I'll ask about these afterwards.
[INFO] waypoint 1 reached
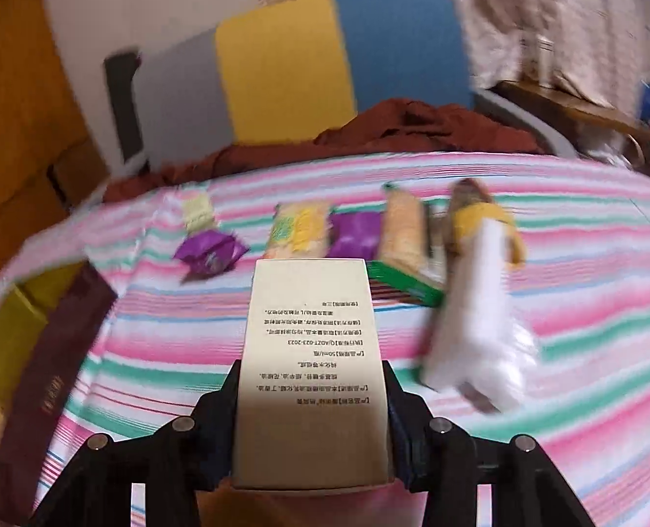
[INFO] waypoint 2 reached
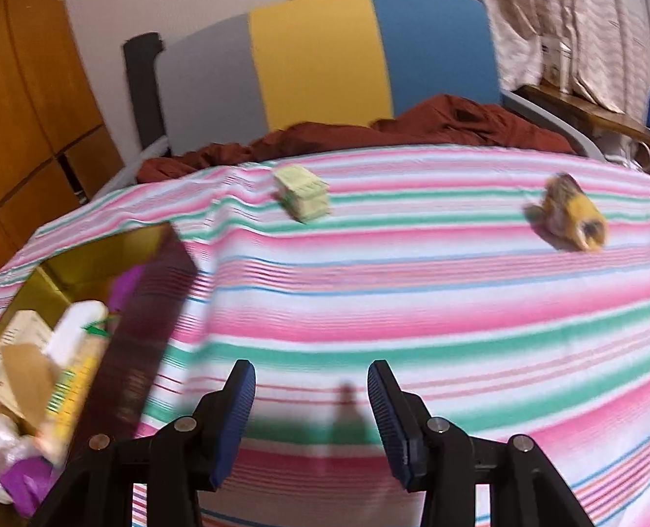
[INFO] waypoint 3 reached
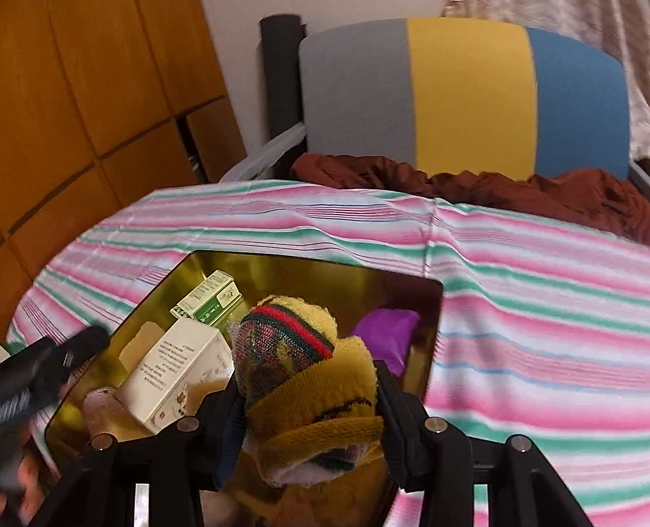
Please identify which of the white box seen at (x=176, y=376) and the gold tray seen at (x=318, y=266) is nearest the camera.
Comparing how far the white box seen at (x=176, y=376) and the gold tray seen at (x=318, y=266) are from the camera, the nearer is the white box.

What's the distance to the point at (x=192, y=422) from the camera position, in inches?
The point at (x=192, y=422) has a depth from the camera of 2.8 in.

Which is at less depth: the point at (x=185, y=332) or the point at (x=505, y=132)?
Comparing how far the point at (x=185, y=332) and the point at (x=505, y=132) are from the camera, the nearer is the point at (x=185, y=332).

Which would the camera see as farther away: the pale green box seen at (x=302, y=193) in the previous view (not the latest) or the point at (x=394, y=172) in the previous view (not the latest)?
Comparing the point at (x=394, y=172) in the previous view (not the latest) and the pale green box seen at (x=302, y=193) in the previous view (not the latest), the more distant object is the point at (x=394, y=172) in the previous view (not the latest).

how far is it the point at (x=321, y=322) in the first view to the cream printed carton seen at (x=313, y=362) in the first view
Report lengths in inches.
The point at (x=321, y=322) in the first view and the cream printed carton seen at (x=313, y=362) in the first view sit about 0.7 in from each other.

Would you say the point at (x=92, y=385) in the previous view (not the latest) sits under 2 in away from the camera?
No.

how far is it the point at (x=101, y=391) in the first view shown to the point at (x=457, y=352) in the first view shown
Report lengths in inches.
The actual distance between the point at (x=101, y=391) in the first view shown and the point at (x=457, y=352) in the first view shown is close to 9.5 in.

